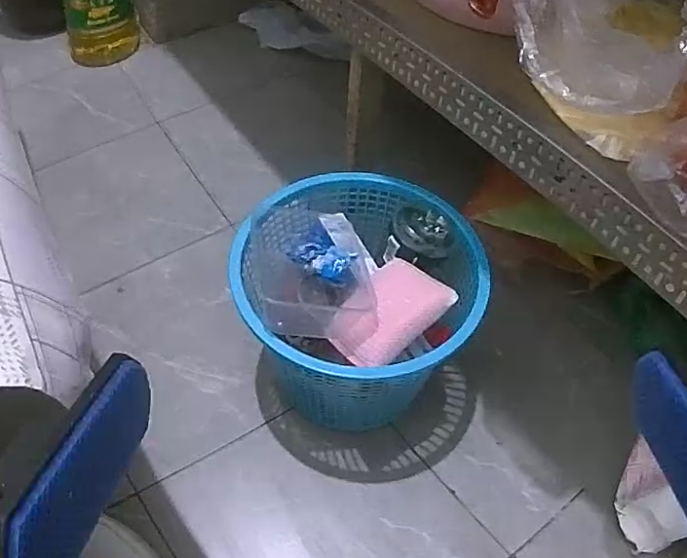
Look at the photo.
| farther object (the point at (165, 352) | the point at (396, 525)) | point at (165, 352) |
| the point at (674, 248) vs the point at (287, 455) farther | point at (287, 455) |
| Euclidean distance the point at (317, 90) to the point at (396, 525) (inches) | 31.2 |
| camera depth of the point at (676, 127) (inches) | 14.9 |
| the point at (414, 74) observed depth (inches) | 23.0 |
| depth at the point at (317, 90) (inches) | 43.1 |
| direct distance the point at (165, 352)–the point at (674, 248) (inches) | 23.6 |
